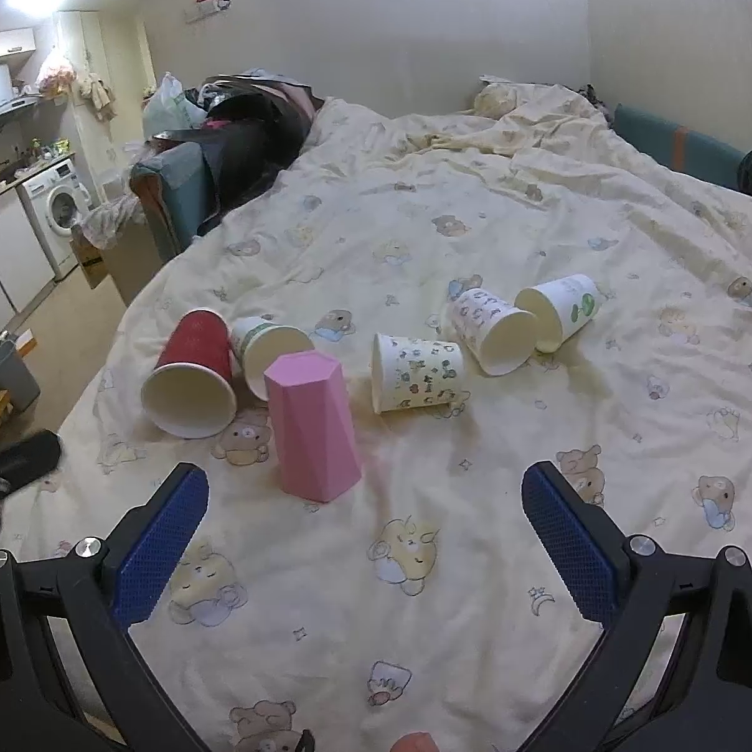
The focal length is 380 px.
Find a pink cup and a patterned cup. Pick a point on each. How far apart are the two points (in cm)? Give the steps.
Pink cup: at (309, 399), depth ≈ 23.8 cm
Patterned cup: at (498, 332), depth ≈ 32.4 cm
Difference in the image plane ≈ 16.1 cm
Depth difference = 32.4 - 23.8 = 8.6 cm
Straight-line distance = √(difference in the image plane² + depth difference²) = √(16.1² + 8.6²) = 18.3 cm
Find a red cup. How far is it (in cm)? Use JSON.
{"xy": [187, 396], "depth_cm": 30.9}
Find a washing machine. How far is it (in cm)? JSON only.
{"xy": [53, 197], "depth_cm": 189.1}
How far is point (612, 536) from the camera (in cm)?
6.6
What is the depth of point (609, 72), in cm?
105.9
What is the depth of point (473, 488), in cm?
26.3
